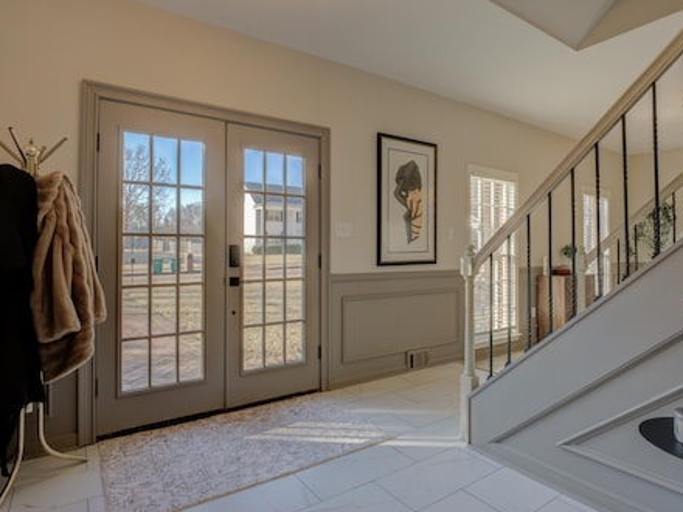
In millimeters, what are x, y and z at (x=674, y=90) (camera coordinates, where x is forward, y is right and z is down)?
(4238, 3454, -1720)

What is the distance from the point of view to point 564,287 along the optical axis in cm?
517

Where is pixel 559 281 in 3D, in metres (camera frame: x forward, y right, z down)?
(5.18, 2.71, 0.31)

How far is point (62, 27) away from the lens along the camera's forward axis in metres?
2.48

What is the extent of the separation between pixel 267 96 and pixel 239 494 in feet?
8.73

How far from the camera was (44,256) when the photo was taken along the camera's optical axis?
1.98 m

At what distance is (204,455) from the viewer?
2.48 metres

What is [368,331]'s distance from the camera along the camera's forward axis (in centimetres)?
384

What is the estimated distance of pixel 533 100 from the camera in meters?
4.44

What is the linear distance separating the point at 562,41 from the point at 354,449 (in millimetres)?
3369

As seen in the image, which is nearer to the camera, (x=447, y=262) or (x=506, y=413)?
(x=506, y=413)

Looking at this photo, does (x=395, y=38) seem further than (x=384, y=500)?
Yes

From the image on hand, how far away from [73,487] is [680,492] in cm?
275

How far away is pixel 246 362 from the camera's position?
321 centimetres

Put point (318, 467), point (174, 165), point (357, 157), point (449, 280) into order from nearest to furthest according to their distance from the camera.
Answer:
point (318, 467), point (174, 165), point (357, 157), point (449, 280)

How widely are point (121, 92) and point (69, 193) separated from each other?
37.0 inches

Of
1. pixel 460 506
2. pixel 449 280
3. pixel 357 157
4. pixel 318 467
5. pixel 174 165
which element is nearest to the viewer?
pixel 460 506

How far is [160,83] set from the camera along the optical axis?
2781 mm

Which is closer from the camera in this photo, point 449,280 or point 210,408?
point 210,408

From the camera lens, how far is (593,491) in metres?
1.99

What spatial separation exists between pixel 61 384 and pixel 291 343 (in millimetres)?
1539

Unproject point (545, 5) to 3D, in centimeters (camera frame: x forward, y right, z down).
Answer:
(289, 146, -179)

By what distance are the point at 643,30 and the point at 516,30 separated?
882 mm
